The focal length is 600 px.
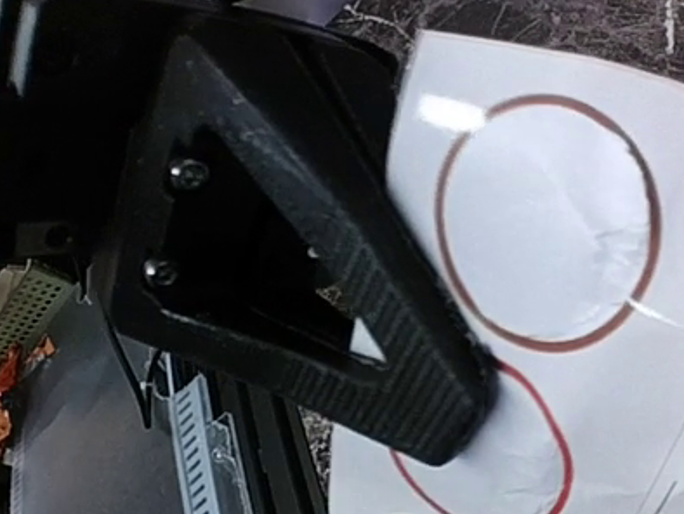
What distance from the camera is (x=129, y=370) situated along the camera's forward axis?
0.54 metres

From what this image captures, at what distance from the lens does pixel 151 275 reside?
0.350ft

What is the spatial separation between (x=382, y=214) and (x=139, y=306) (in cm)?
5.4

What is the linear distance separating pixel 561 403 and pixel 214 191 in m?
0.07

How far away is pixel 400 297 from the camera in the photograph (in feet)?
0.26

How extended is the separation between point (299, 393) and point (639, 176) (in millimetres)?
61

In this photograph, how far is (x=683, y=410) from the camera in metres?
0.06

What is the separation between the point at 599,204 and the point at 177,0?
0.08m

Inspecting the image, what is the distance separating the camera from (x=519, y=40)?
1.296 feet

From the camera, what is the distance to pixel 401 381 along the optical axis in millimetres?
81

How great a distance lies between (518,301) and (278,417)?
330mm

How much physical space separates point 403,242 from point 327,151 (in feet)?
0.06

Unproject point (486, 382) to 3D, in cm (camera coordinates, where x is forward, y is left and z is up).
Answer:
(7.9, -2.0, -1.7)

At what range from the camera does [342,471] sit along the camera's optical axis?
10.2 centimetres

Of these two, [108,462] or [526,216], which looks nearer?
[526,216]

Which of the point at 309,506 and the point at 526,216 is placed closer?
the point at 526,216

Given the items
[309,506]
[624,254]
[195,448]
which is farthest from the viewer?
[195,448]

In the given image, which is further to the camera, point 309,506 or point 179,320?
point 309,506

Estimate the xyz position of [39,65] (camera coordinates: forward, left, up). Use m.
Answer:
(0.086, 0.050, 0.032)

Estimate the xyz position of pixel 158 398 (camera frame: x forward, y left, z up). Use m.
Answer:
(0.487, 0.159, -0.120)

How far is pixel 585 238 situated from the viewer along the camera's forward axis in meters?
0.07

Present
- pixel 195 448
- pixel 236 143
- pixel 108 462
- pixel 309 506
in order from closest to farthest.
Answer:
pixel 236 143 → pixel 309 506 → pixel 195 448 → pixel 108 462

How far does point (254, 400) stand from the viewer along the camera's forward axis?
1.336 feet
